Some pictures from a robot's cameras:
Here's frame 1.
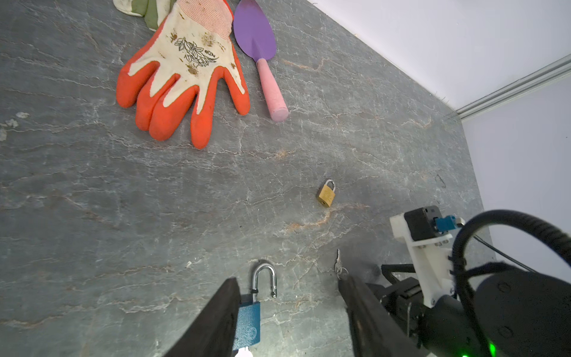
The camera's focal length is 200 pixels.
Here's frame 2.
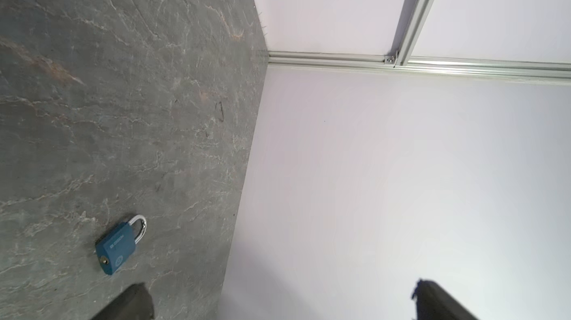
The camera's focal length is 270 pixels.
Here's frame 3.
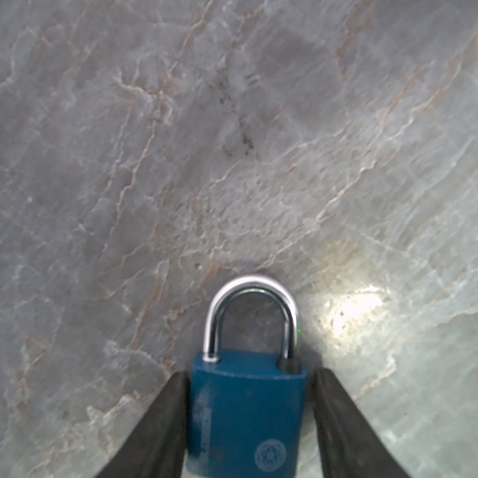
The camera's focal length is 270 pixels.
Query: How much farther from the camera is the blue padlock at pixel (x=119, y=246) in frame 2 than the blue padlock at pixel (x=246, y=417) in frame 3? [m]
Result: 0.201 m
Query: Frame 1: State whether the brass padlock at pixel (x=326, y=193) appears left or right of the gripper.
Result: Right
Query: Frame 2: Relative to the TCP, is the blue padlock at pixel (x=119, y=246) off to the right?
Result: No
